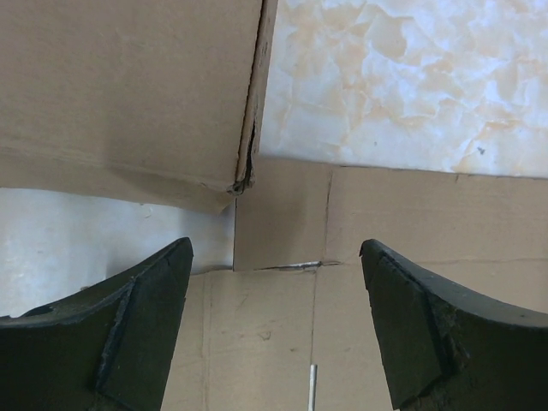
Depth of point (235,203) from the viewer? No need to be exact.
approx. 182 millimetres

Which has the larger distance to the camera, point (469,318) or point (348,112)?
point (348,112)

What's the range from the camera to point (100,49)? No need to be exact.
approx. 104 millimetres

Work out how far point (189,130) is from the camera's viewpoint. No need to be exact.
approx. 113 millimetres

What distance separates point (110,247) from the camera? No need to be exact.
approx. 165 millimetres

